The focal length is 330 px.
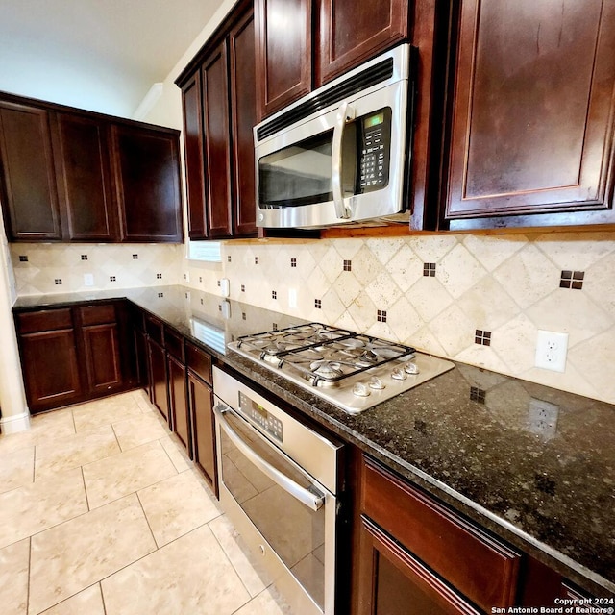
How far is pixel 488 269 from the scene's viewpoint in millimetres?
1124

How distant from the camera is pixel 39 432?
8.23 ft

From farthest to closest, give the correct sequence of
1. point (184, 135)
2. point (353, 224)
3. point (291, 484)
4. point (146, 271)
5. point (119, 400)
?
point (146, 271)
point (119, 400)
point (184, 135)
point (353, 224)
point (291, 484)

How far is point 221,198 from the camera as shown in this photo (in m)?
2.02

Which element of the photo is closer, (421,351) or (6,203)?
(421,351)

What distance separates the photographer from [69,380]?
2.84 meters

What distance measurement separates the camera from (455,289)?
122 cm

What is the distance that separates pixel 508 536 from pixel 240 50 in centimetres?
213

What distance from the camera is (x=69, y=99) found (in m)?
3.73

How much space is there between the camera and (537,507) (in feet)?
1.85

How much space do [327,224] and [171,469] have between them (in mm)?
1852

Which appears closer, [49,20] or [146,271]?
[49,20]

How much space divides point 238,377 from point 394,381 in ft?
2.06

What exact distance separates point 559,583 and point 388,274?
1.08 m

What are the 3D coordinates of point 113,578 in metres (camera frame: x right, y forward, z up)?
(-0.82, 1.42, -1.15)

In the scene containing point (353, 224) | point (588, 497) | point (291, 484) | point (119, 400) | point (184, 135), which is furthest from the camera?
point (119, 400)

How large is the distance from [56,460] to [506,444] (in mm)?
2636

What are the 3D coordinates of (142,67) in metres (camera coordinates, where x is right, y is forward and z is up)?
(-1.53, 3.10, 2.23)

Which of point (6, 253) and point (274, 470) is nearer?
point (274, 470)

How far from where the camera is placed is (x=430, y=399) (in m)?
0.96

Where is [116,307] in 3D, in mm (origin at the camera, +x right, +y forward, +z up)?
(-1697, 2967, -4)

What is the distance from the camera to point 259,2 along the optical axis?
1427mm

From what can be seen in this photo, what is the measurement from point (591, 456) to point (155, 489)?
2058 mm
